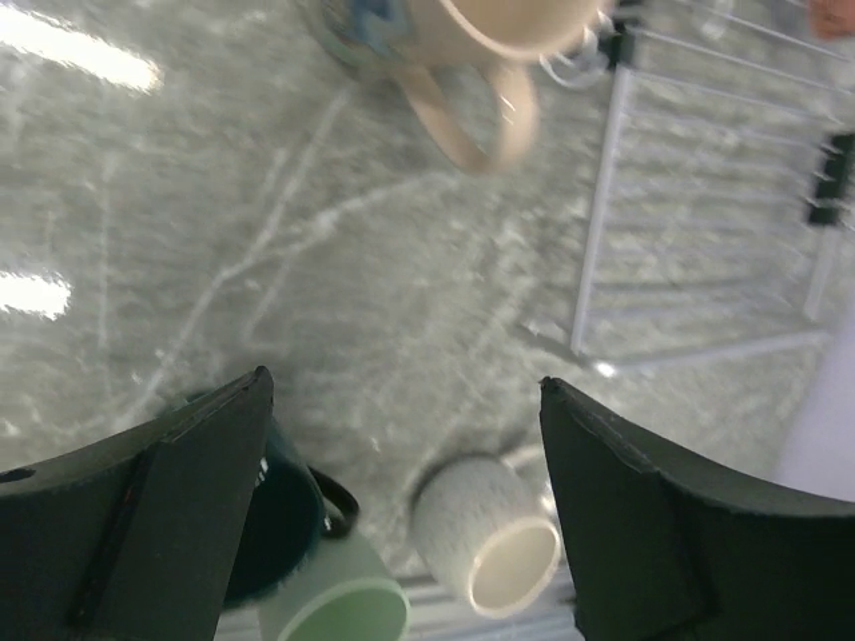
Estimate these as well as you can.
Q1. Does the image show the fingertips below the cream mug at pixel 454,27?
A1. Yes.

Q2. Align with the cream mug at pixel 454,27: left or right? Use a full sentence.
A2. To reach the cream mug at pixel 454,27, the hand has to go right.

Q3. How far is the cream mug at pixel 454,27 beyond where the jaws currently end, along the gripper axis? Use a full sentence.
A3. The along-axis distance from the fingertips to the cream mug at pixel 454,27 works out to 104 mm.

